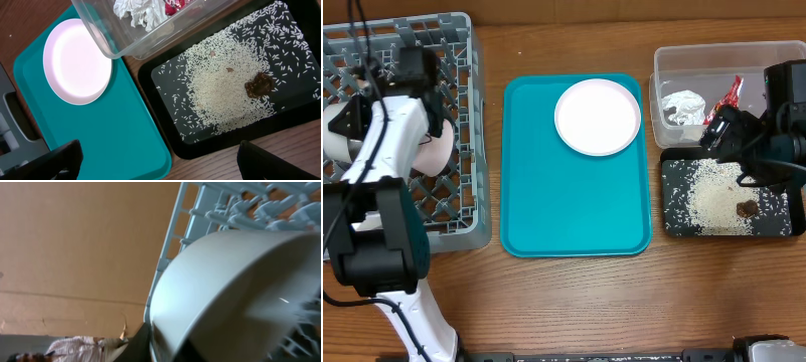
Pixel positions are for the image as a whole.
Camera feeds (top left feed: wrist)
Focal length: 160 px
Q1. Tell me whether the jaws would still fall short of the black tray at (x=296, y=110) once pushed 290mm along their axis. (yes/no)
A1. No.

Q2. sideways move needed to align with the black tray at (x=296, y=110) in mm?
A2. About 216mm to the right.

